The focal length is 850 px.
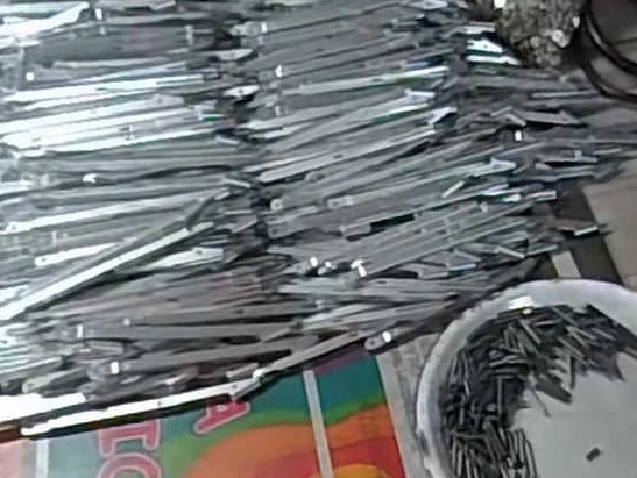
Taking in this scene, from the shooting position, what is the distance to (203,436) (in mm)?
343

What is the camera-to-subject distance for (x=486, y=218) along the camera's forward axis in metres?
0.384

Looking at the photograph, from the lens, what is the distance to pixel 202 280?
0.368 metres

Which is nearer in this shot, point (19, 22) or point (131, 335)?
point (131, 335)

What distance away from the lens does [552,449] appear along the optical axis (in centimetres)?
32.4

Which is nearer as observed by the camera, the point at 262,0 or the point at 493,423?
the point at 493,423

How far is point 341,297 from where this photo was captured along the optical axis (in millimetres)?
372

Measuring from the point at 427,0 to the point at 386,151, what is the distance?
103 millimetres

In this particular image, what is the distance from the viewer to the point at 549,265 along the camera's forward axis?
0.387 metres

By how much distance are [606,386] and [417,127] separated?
14.8cm

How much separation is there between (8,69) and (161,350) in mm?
173

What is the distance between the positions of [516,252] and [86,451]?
0.200 m

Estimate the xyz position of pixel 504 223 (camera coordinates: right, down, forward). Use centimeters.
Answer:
(8.6, -0.7, 38.5)

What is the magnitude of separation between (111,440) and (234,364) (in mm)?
55

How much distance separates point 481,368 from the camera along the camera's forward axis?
344 mm

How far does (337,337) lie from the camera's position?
1.197ft

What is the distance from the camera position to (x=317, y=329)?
367mm

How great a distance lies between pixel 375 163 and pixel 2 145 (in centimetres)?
16.5

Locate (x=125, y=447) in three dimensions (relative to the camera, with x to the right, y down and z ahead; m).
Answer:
(-0.074, 0.082, 0.341)

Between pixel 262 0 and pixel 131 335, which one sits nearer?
pixel 131 335

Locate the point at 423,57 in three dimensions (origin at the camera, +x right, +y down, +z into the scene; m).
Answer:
(0.053, -0.090, 0.423)
